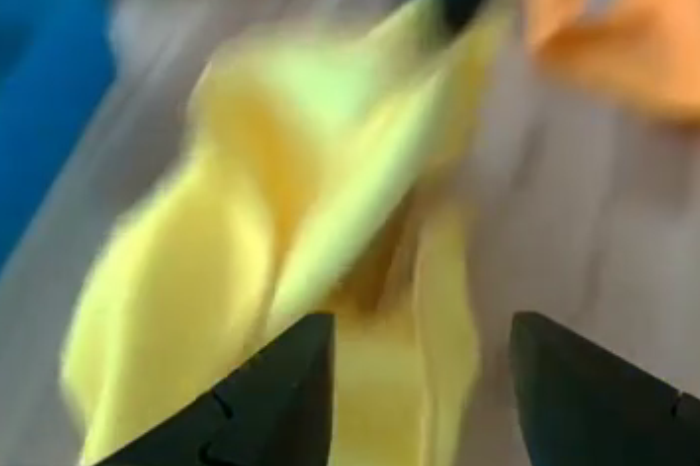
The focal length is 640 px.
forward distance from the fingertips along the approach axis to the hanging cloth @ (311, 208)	9 cm
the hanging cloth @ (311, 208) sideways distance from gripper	3 cm to the left
